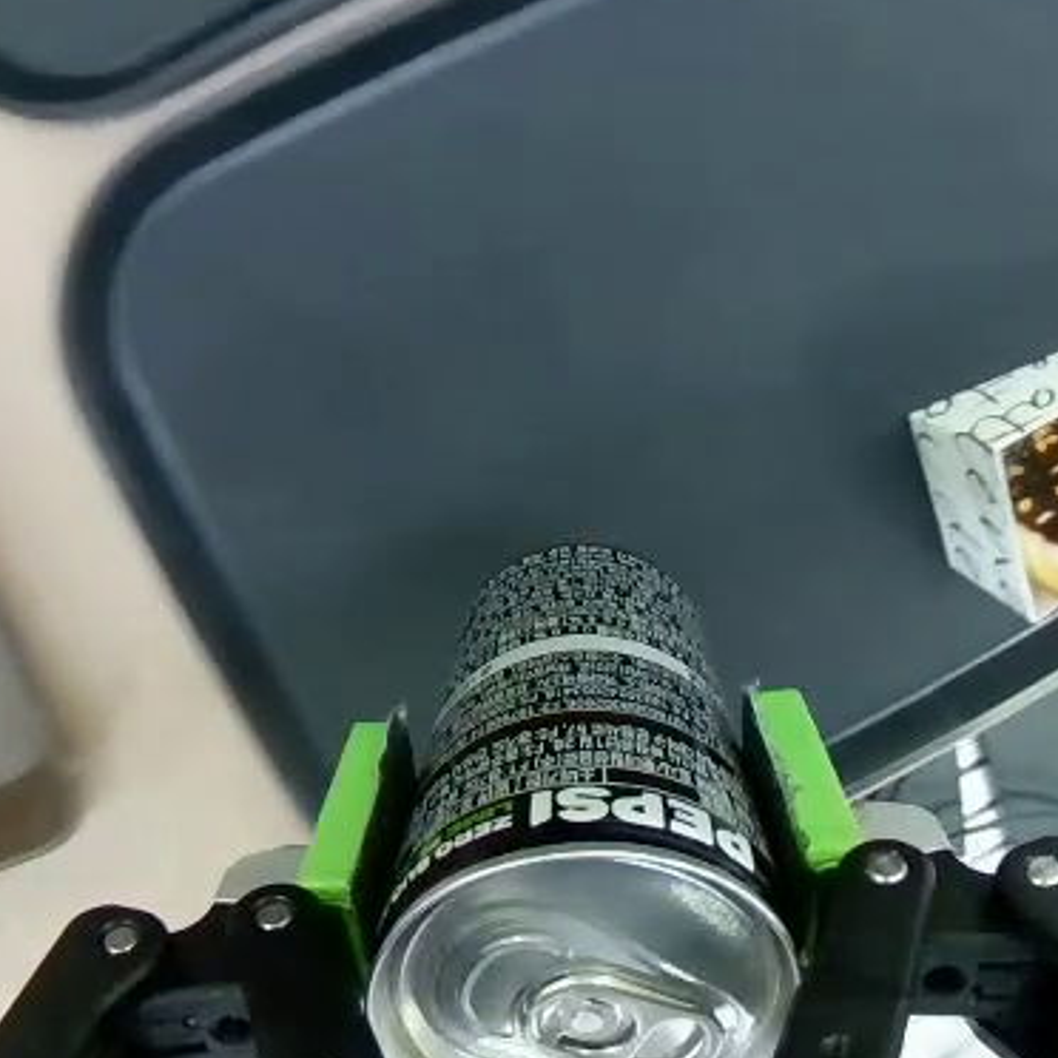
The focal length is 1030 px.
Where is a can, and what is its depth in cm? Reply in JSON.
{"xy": [587, 846], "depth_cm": 9.6}
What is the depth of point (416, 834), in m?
0.113
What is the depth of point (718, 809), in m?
0.107
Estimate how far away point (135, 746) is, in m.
0.302
